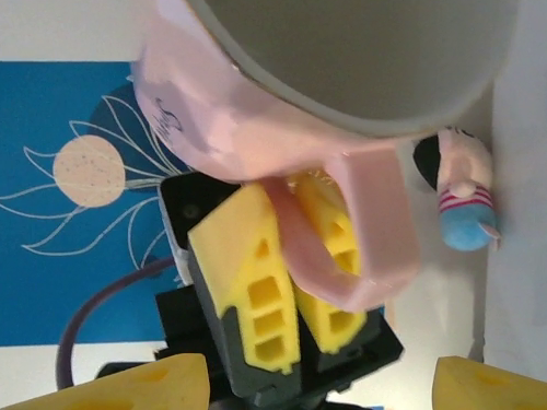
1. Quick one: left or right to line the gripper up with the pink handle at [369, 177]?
right
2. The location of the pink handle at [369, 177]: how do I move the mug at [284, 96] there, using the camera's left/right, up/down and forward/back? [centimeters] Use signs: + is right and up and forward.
1.7, -1.2, 1.7
